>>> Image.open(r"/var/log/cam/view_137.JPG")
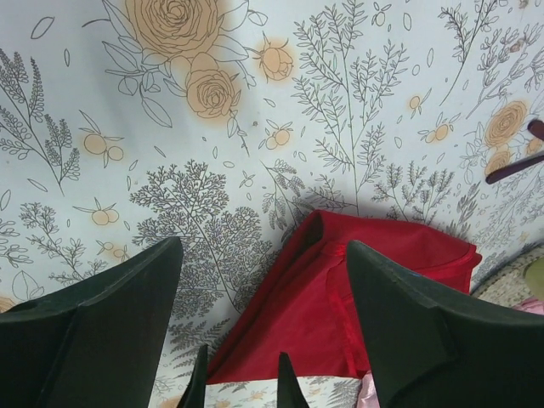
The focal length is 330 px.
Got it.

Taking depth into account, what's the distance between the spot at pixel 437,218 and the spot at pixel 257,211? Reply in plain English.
The real-world distance between the spot at pixel 437,218 and the spot at pixel 257,211 is approximately 18.5 centimetres.
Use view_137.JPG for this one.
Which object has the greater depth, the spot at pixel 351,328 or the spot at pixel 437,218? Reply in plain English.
Comparing the spot at pixel 437,218 and the spot at pixel 351,328, the more distant object is the spot at pixel 351,328.
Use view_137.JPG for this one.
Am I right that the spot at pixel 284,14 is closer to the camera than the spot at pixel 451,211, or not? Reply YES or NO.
YES.
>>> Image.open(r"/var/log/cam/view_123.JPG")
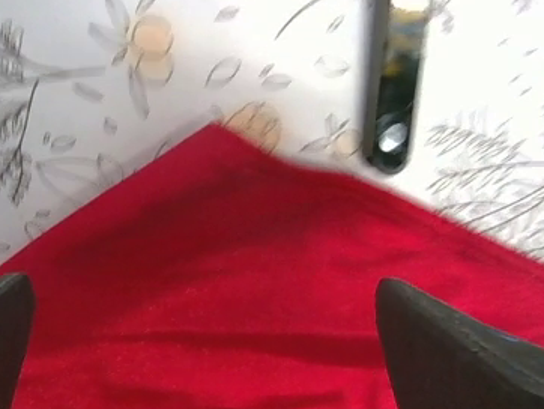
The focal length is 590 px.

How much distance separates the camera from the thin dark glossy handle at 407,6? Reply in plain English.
Relative to the camera, the thin dark glossy handle at 407,6 sits at a depth of 16.2 centimetres.
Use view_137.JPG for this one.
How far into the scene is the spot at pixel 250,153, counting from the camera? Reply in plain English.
Seen from the camera, the spot at pixel 250,153 lies at a depth of 20.8 centimetres.
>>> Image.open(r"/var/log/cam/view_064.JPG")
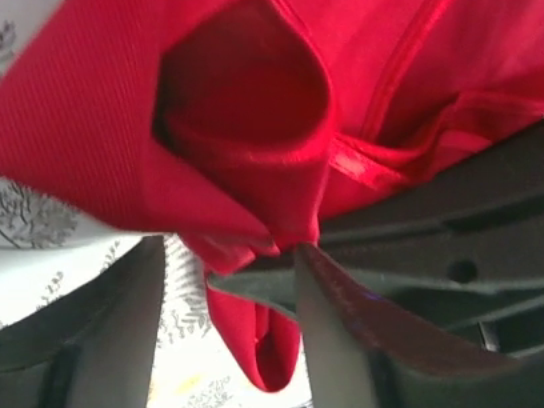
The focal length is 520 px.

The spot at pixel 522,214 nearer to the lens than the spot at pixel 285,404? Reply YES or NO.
YES.
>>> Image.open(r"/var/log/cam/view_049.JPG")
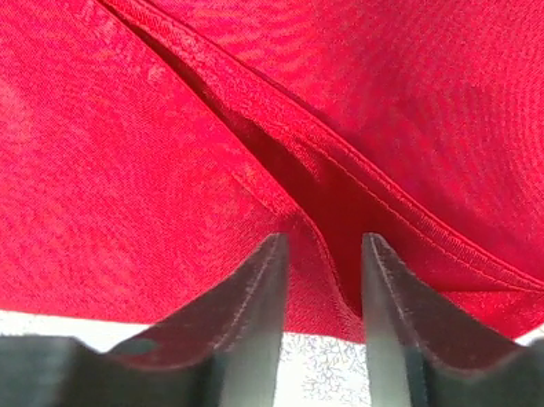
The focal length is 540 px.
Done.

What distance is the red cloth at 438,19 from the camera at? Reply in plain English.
The red cloth at 438,19 sits 13.6 centimetres from the camera.
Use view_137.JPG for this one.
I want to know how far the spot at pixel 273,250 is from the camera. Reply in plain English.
The camera sees the spot at pixel 273,250 at a depth of 26.3 centimetres.
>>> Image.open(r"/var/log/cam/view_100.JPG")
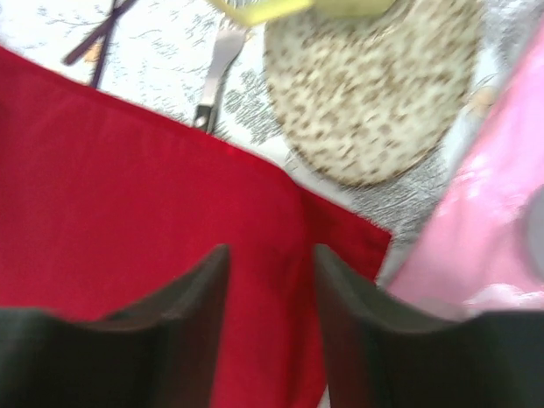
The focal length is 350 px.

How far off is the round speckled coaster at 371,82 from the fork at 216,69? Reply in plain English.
The fork at 216,69 and the round speckled coaster at 371,82 sit about 10.4 centimetres from each other.
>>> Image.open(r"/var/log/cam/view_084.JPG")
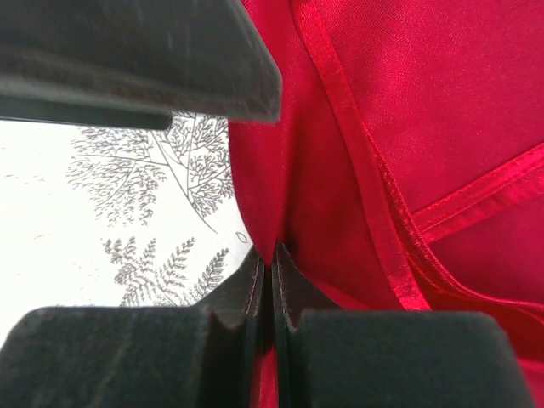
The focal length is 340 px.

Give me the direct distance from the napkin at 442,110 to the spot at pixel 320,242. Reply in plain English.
Taking depth into account, the napkin at 442,110 and the spot at pixel 320,242 are 7.0 centimetres apart.
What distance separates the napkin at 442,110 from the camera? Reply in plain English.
The distance between the lens and the napkin at 442,110 is 12.8 centimetres.
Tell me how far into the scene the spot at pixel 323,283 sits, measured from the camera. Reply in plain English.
The spot at pixel 323,283 sits 14.5 centimetres from the camera.
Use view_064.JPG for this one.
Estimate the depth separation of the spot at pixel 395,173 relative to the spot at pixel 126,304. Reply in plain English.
Subtracting the depth of the spot at pixel 126,304 from that of the spot at pixel 395,173 gives 7.8 centimetres.
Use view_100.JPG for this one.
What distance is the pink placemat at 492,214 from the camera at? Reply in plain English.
The pink placemat at 492,214 is at a depth of 15.4 centimetres.
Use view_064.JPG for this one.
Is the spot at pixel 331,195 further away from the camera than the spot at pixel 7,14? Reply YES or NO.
YES.
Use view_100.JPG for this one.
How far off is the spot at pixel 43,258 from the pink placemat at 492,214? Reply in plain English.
The pink placemat at 492,214 and the spot at pixel 43,258 are 32.2 centimetres apart.
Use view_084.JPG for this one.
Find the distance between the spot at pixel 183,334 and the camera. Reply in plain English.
The photo places the spot at pixel 183,334 at a depth of 3.4 centimetres.
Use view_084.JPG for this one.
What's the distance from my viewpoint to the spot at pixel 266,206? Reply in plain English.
The camera sees the spot at pixel 266,206 at a depth of 14.3 centimetres.
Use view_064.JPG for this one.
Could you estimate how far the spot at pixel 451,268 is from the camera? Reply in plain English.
The camera depth at the spot at pixel 451,268 is 17.3 centimetres.
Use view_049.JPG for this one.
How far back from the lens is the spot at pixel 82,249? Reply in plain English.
The range from the camera to the spot at pixel 82,249 is 19.0 centimetres.
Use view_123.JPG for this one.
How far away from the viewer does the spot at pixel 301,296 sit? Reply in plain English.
The z-distance from the camera to the spot at pixel 301,296 is 19.2 centimetres.
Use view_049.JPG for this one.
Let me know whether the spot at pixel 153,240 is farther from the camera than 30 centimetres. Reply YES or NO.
NO.
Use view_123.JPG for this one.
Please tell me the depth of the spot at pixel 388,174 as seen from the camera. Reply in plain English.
Judging by eye, the spot at pixel 388,174 is 18.5 centimetres from the camera.
